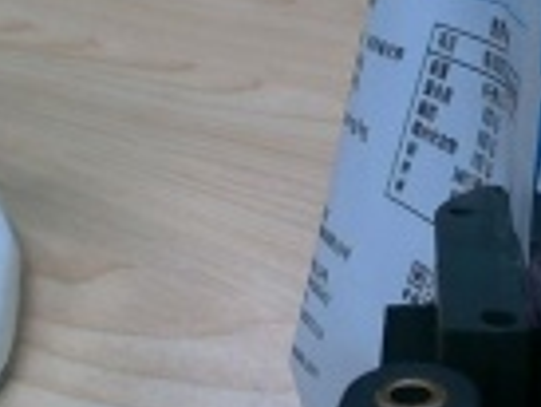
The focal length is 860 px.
I want to know how far pixel <37, 337> is from the camera. 25.7 centimeters.
Which is farther away in this picture, pixel <207, 298> or pixel <467, 92>? Pixel <207, 298>.
From the camera's viewpoint, is pixel <396, 187> closer in than pixel <278, 144>? True or false? True.
How far away from the viewer does pixel <187, 389> sit? 23.2 centimeters.
If I'm looking through this camera, how far away is pixel <199, 385>? 23.3 centimeters.
